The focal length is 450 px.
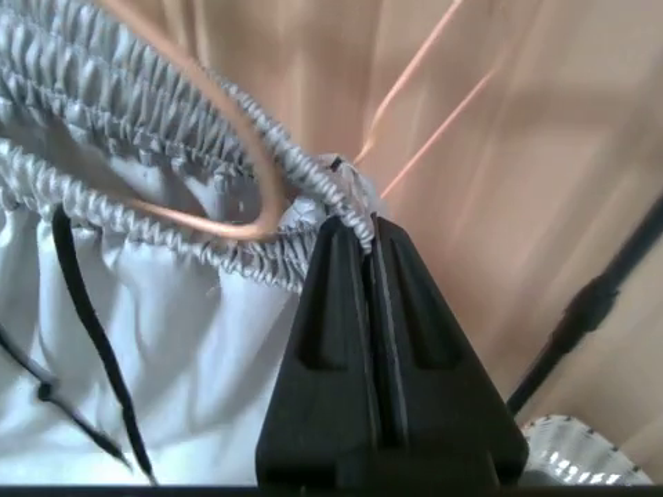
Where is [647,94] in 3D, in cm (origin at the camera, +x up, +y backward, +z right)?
(15.7, -45.4, 32.2)

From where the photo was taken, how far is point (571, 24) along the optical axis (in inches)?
16.75

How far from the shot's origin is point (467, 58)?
0.479m

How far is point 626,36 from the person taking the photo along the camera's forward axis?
0.421m

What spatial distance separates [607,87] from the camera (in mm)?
458

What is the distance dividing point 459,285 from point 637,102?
0.371 meters

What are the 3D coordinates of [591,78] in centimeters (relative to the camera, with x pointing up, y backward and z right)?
(17.4, -45.6, 26.6)

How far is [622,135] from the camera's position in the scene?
1.613 feet

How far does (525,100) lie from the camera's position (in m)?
0.492

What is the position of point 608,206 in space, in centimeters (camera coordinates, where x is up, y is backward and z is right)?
(5.3, -56.2, 34.9)

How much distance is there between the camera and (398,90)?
531 millimetres

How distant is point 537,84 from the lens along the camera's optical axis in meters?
0.477

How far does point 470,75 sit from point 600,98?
0.136m

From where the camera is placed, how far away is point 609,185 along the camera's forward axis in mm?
542
